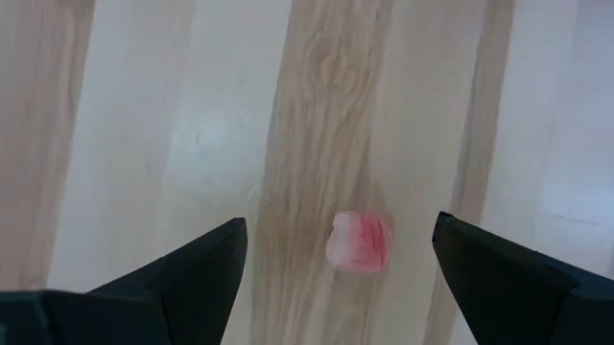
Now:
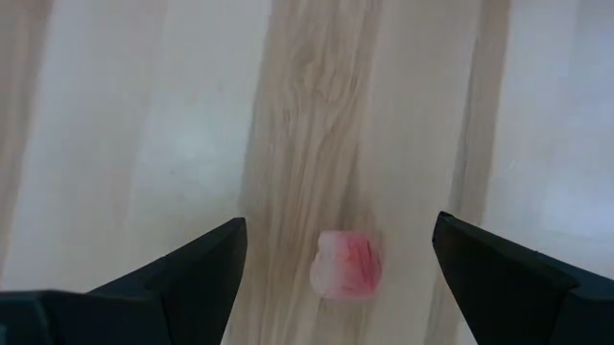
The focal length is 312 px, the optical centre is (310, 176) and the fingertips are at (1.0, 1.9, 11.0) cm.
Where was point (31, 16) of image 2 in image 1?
[77, 16]
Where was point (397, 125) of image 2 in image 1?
[406, 116]
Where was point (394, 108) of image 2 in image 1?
[403, 101]
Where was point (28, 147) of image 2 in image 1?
[73, 137]
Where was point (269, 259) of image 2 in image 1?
[288, 236]
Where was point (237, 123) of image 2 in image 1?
[259, 112]
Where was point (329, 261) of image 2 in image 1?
[343, 237]
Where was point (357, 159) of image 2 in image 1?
[369, 146]
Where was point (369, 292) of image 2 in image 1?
[380, 265]
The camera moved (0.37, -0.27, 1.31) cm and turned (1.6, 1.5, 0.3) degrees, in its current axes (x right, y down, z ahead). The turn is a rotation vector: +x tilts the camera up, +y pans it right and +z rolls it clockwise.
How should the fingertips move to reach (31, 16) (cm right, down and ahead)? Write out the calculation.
Match in image 1: (77, 16)
Lens distortion: small
With the camera's turn undone = (77, 16) rotated by (-1.6, -1.5, -0.3) degrees = (67, 25)
Parallax in x = 67 - 31 = 36 px
Pixels from centre = 67 - 310 = -243 px
Depth = (focal length * move right - pixels from centre * move ahead) / parallax = (312 * 0.37 - (-243) * 1.31) / 36 = (115.44 - (-318.33)) / 36 = 433.77 / 36 = 12.0 cm
Right of the camera = (x - centre x) * depth / focal length = (31 - 310) * 12.0 / 312 = -10.7 cm
Down from the camera = (y - centre y) * depth / focal length = (16 - 176) * 12.0 / 312 = -6.2 cm
Offset = (right, down, depth) - fingertips = (-10.7, -6.2, 12.0) - (1.0, 1.9, 11.0) = (-11.7, -8.1, 1.0) cm
Would closing now pinch that exact spot? no
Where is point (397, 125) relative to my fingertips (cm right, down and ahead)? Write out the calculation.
Match in image 1: (406, 116)
Lens distortion: small
With the camera's turn undone = (406, 116) rotated by (-1.6, -1.5, -0.3) degrees = (396, 125)
Parallax in x = 396 - 397 = -1 px, too small to triangulate
Estimated depth ~ 13.5 cm
Right of the camera = (x - centre x) * depth / focal length = (397 - 310) * 13.5 / 312 = 3.8 cm
Down from the camera = (y - centre y) * depth / focal length = (125 - 176) * 13.5 / 312 = -2.2 cm
Offset = (right, down, depth) - fingertips = (3.8, -2.2, 13.5) - (1.0, 1.9, 11.0) = (2.8, -4.1, 2.5) cm
Would closing now pinch that exact spot? no
